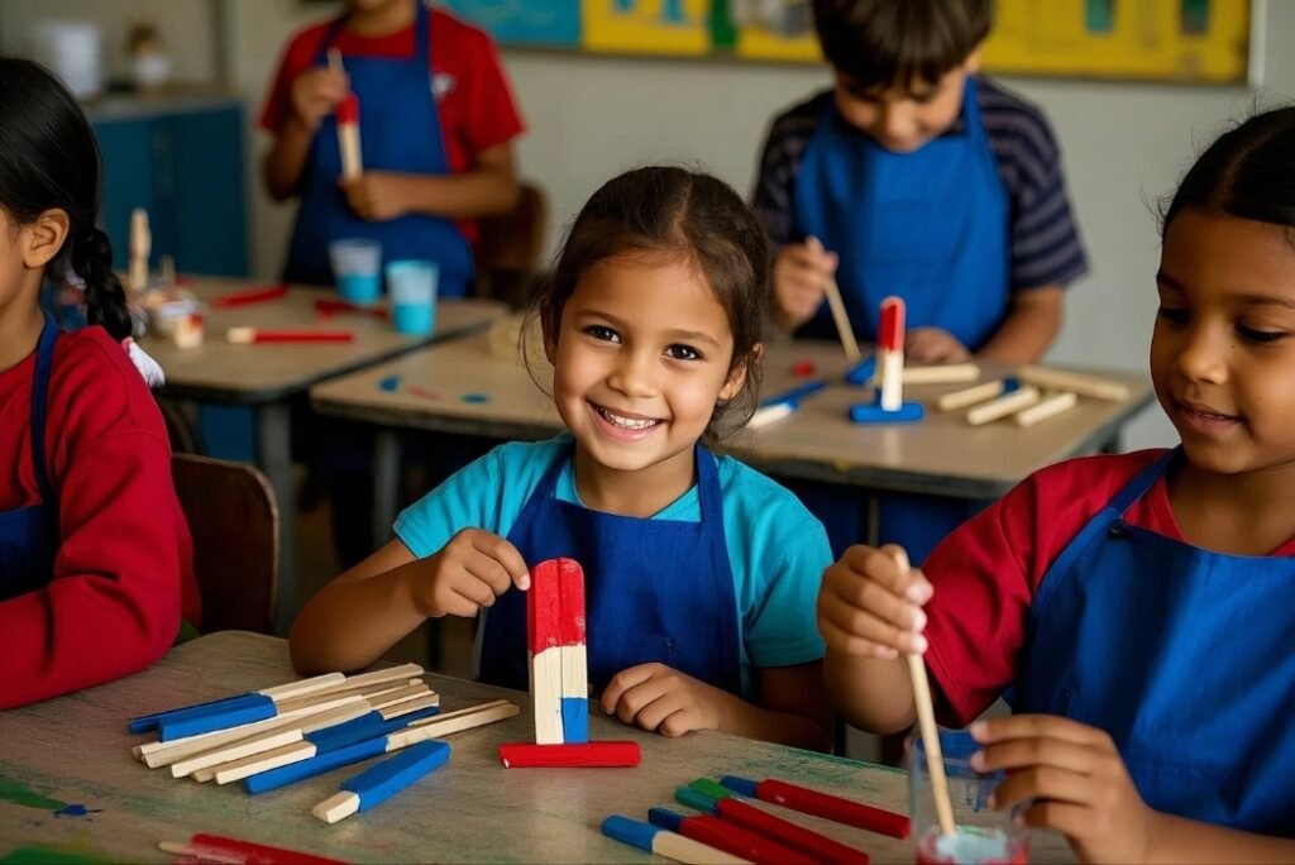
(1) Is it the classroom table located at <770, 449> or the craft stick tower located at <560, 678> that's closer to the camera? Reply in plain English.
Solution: The craft stick tower is closest.
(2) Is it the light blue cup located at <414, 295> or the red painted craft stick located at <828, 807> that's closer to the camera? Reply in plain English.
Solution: The red painted craft stick is closest.
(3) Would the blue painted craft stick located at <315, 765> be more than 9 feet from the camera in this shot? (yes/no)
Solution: No.
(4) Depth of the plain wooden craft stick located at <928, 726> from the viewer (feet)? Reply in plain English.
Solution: Estimated at 4.8 feet.
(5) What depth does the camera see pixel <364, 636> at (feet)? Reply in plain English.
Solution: About 6.1 feet from the camera.
